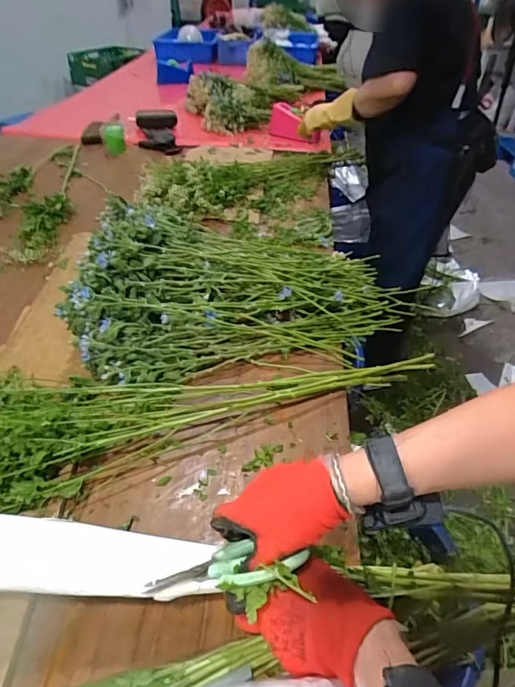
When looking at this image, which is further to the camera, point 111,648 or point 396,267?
point 396,267

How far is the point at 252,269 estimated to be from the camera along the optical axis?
2.702 ft

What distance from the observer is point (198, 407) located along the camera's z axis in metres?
0.648

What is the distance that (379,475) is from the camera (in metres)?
0.362

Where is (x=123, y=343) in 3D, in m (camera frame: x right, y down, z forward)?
(-0.212, 0.000, 0.695)

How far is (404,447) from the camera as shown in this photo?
1.202 ft

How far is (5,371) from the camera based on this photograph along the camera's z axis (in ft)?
2.376

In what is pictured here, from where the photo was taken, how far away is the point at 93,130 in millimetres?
1555

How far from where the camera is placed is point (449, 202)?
154.7 cm

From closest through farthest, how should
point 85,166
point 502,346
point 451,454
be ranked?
point 451,454
point 85,166
point 502,346

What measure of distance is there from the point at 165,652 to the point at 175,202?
0.990m

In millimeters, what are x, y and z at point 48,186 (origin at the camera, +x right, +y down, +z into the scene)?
(-663, -499, 1390)

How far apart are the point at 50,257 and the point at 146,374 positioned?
0.516 metres

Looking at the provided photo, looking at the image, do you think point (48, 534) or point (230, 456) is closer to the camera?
point (48, 534)

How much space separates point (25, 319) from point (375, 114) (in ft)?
3.569

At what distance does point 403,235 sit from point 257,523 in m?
1.418

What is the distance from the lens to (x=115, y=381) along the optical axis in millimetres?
677

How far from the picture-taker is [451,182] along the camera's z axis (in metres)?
1.483

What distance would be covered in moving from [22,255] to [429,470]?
98.8 cm

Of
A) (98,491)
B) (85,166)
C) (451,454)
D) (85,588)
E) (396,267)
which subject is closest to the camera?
(451,454)

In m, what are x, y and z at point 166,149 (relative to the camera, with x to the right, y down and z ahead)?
(-0.324, -0.694, 1.566)

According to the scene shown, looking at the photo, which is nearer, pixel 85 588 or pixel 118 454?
pixel 85 588

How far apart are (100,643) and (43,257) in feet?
2.711
